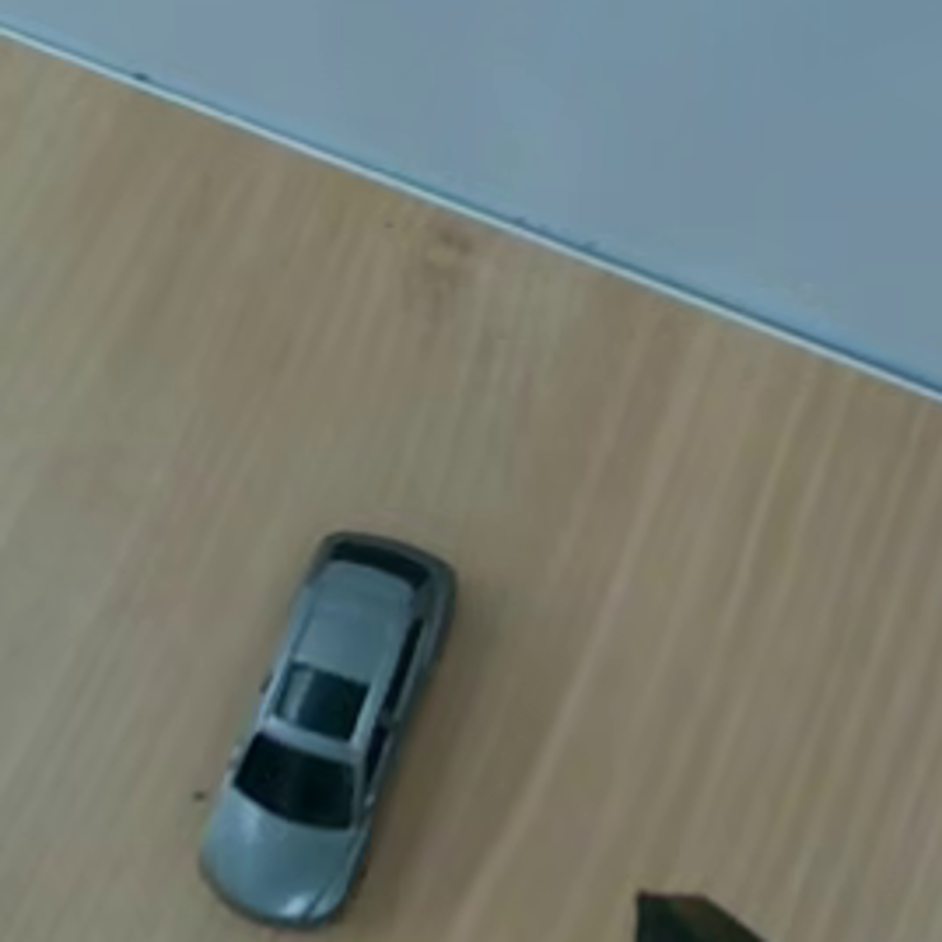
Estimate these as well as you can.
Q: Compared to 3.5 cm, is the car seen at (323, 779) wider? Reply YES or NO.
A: NO
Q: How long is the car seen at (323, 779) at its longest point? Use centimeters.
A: 6.6 cm
